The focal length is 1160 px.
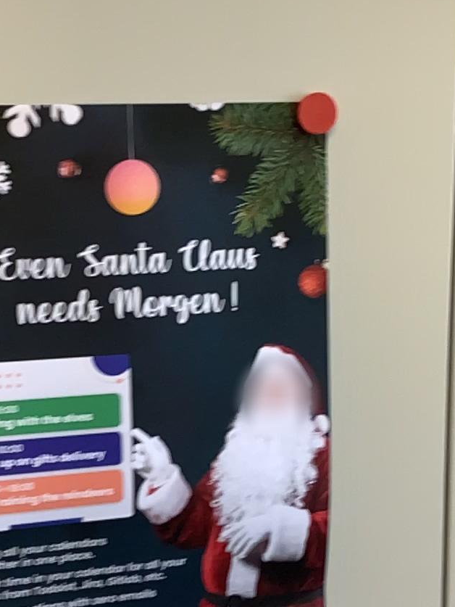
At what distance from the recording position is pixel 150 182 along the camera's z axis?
2.66ft

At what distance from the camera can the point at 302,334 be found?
34.1 inches

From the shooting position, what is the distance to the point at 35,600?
0.83 metres

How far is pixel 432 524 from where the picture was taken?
3.05ft

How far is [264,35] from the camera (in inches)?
32.5

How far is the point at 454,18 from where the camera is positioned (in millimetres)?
869

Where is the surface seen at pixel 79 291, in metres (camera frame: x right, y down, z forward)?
(-0.10, -0.01, 0.80)

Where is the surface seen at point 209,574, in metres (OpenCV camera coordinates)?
(-0.01, 0.20, 0.87)

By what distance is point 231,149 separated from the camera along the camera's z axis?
83 cm

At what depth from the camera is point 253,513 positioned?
34.0 inches

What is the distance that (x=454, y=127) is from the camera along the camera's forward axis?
2.90ft

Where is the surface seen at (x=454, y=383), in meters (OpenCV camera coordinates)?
(0.18, 0.06, 0.92)
